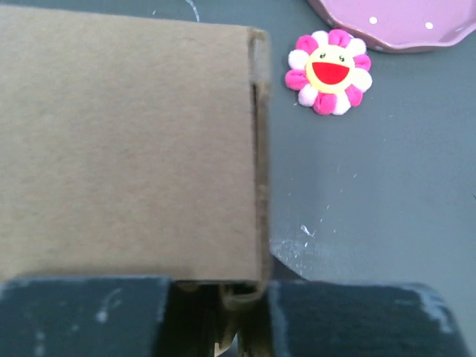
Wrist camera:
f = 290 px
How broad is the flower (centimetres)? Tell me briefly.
Around 6.5 cm across.

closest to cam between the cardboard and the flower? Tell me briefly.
It looks like the cardboard is nearer.

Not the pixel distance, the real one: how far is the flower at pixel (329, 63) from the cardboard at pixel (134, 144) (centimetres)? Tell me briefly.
I get 21.5 cm.

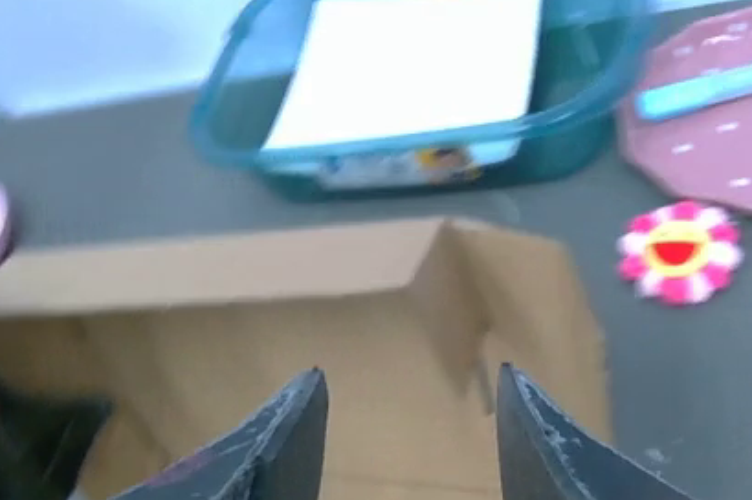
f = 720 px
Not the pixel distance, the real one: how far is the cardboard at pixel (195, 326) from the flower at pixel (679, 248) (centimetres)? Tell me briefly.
I get 29.4 cm.

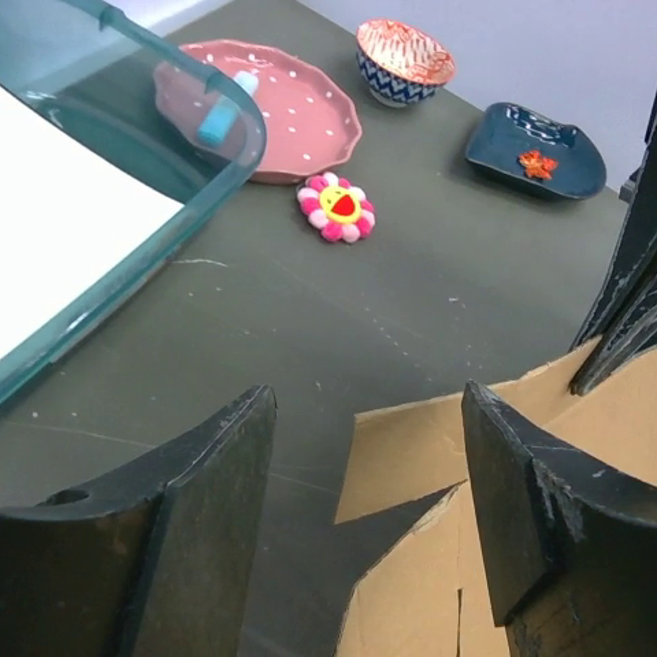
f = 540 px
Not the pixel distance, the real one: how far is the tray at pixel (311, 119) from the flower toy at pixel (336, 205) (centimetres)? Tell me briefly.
I get 12.8 cm.

